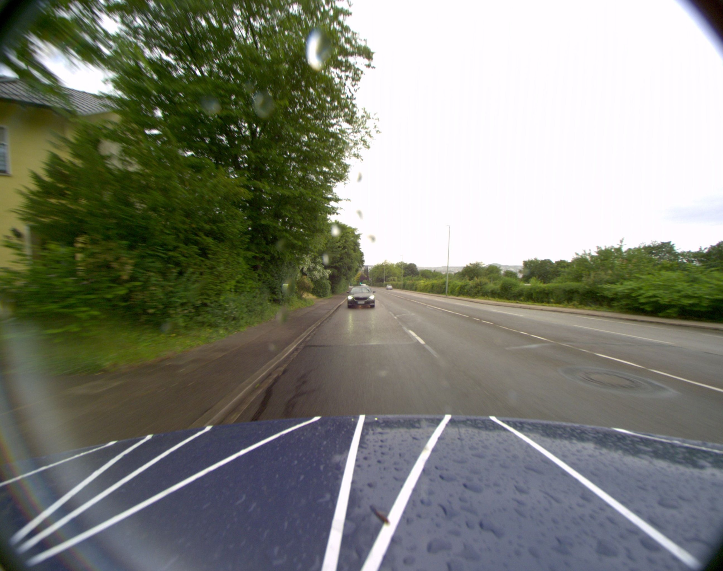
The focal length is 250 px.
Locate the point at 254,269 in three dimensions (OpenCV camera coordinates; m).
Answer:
(-4.91, -0.85, 11.51)

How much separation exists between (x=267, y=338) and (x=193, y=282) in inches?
97.6

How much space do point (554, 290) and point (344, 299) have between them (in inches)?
712

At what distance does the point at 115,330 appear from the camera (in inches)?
212

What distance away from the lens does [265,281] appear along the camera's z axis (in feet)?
35.0

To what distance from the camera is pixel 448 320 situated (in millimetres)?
9714

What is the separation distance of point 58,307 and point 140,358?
5.85 feet

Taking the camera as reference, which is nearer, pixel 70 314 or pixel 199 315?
pixel 70 314

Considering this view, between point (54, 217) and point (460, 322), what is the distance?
35.8ft

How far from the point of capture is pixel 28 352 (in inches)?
163

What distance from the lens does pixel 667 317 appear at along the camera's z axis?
11.8 metres

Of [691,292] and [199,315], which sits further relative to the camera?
[691,292]

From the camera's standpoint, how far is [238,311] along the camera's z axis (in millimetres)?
7776

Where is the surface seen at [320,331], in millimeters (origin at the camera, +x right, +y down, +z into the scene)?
(-1543, 1585, 9291)

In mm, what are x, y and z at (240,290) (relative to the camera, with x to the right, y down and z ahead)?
(-4160, 57, 8592)

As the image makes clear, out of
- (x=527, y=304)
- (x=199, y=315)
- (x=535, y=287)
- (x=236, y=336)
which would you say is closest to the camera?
(x=199, y=315)

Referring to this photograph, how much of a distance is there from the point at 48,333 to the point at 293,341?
14.9 ft

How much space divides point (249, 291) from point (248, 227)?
231 centimetres

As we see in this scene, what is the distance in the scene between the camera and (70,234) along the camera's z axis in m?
5.15

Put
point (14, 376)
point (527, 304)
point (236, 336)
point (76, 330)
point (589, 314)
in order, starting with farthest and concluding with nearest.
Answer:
1. point (527, 304)
2. point (589, 314)
3. point (236, 336)
4. point (76, 330)
5. point (14, 376)

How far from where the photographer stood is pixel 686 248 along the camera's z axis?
207 feet

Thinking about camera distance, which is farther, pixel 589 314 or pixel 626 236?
pixel 626 236

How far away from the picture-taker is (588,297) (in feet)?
56.0
